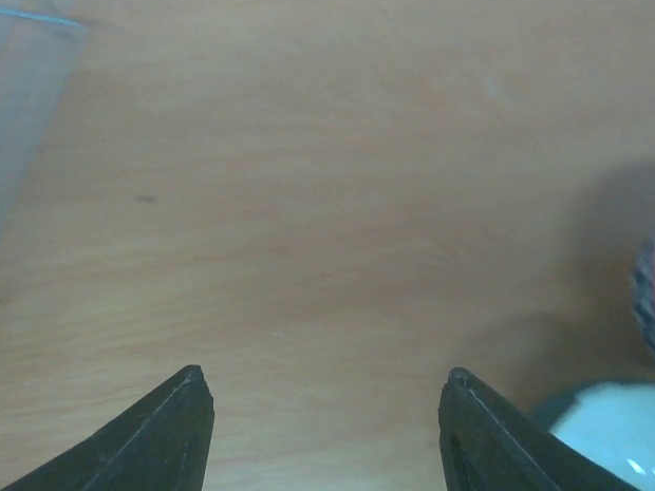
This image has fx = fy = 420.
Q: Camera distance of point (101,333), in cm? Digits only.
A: 23.1
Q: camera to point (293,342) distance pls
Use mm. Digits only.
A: 229
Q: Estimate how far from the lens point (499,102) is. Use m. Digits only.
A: 0.264
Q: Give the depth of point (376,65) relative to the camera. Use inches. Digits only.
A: 10.7
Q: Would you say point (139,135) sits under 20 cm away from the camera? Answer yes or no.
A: No.
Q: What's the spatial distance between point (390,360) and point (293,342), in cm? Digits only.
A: 5.4
